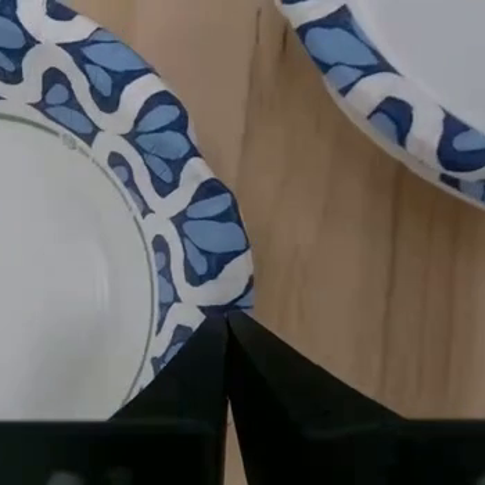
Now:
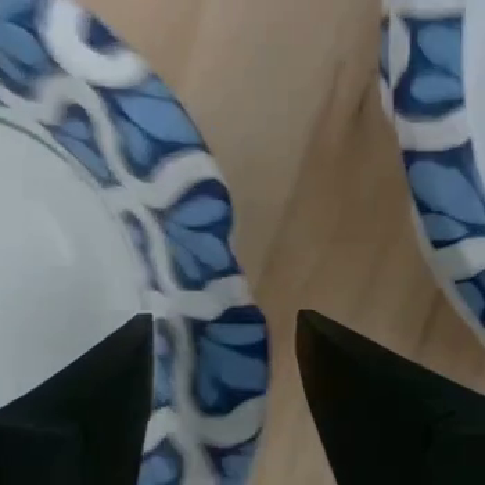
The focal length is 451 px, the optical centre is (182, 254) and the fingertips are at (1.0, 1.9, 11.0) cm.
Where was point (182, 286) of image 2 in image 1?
[163, 193]
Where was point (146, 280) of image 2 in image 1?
[140, 212]
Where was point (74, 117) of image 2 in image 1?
[53, 83]
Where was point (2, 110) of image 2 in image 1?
out of view
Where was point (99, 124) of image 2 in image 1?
[71, 77]
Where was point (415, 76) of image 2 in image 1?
out of view
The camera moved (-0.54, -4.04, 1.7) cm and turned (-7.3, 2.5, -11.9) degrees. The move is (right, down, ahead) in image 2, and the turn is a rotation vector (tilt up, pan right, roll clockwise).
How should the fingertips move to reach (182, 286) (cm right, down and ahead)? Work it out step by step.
In image 1: (163, 193)
Lens distortion: small
Without the rotation = (163, 193) rotated by (7.3, -2.5, 11.9) degrees = (162, 129)
Shift in y = 129 - 286 = -157 px
Pixels from centre = 129 - 254 = -125 px
Depth = (focal length · move down - pixels from centre · move ahead) / shift = (451 · (-4.04) - (-125) · 1.7) / (-157) = (-1822.04 - (-212.5)) / (-157) = -1609.54 / (-157) = 10.3 cm
Right of the camera = (x - centre x) · depth / focal length = (182 - 182) · 10.3 / 451 = 0.0 cm
Down from the camera = (y - centre y) · depth / focal length = (286 - 254) · 10.3 / 451 = 0.7 cm
Offset = (right, down, depth) - fingertips = (0.0, 0.7, 10.3) - (1.0, 1.9, 11.0) = (-1.0, -1.2, -0.7) cm
Would closing now pinch that exact spot? maybe
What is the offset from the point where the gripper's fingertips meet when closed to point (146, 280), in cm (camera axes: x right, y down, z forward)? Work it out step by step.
In image 1: (140, 212)
Lens distortion: small
Without the rotation = (140, 212) rotated by (7.3, -2.5, 11.9) degrees = (135, 143)
Shift in y = 143 - 280 = -137 px
Pixels from centre = 143 - 254 = -111 px
Depth = (focal length · move down - pixels from centre · move ahead) / shift = (451 · (-4.04) - (-111) · 1.7) / (-137) = (-1822.04 - (-188.7)) / (-137) = -1633.34 / (-137) = 11.9 cm
Right of the camera = (x - centre x) · depth / focal length = (146 - 182) · 11.9 / 451 = -0.9 cm
Down from the camera = (y - centre y) · depth / focal length = (280 - 254) · 11.9 / 451 = 0.7 cm
Offset = (right, down, depth) - fingertips = (-0.9, 0.7, 11.9) - (1.0, 1.9, 11.0) = (-1.9, -1.2, 0.9) cm
Would closing now pinch that exact spot? maybe
